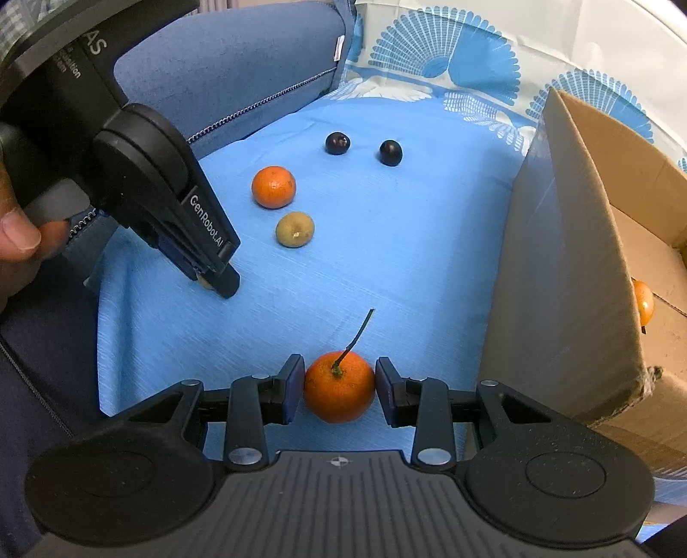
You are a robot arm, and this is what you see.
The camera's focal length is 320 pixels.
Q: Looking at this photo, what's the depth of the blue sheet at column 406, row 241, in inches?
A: 10.2 in.
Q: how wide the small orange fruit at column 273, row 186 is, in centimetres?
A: 3.8 cm.
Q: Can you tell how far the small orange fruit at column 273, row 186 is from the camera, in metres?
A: 0.254 m.
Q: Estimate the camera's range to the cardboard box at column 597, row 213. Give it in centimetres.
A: 9.9 cm.
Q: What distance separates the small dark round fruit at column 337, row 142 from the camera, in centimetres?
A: 32.2 cm.
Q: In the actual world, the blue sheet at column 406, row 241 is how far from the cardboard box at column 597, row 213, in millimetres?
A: 168 mm.
